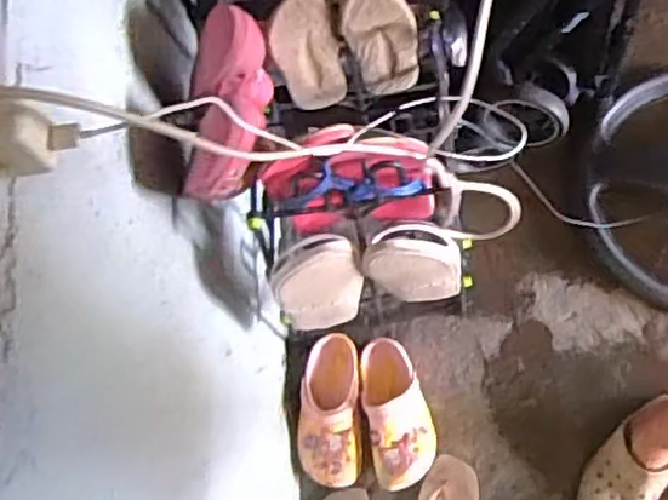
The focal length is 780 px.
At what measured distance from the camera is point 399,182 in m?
0.825

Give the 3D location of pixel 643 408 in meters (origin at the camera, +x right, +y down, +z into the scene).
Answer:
(0.491, 0.255, 1.199)

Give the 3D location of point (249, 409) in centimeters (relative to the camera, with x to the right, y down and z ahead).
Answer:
(-10.8, 21.7, 114.5)

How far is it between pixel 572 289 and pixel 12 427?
969mm

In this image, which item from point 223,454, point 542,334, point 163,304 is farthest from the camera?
point 542,334

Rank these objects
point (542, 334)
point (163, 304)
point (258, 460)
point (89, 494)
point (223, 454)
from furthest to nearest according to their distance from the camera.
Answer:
point (542, 334) → point (258, 460) → point (223, 454) → point (163, 304) → point (89, 494)

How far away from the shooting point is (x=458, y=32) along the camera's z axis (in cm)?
101.1

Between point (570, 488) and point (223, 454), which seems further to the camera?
point (570, 488)

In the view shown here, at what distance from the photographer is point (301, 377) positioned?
4.338 ft

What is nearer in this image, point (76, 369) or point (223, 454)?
point (76, 369)

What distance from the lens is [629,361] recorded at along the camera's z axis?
1.256m

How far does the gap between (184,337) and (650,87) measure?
0.938 m

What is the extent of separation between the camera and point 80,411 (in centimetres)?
66.1

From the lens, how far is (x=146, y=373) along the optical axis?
0.810m

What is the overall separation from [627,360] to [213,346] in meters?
0.681

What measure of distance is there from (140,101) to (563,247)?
0.774 metres

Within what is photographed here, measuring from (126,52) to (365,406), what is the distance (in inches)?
25.81

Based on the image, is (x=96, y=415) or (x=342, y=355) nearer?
(x=96, y=415)

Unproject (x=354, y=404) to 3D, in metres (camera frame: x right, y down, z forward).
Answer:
(0.039, 0.239, 1.259)

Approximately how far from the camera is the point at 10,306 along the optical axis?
560mm

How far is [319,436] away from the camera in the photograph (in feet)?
4.143

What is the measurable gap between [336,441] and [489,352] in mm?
281

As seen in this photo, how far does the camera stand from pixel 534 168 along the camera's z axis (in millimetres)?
1332
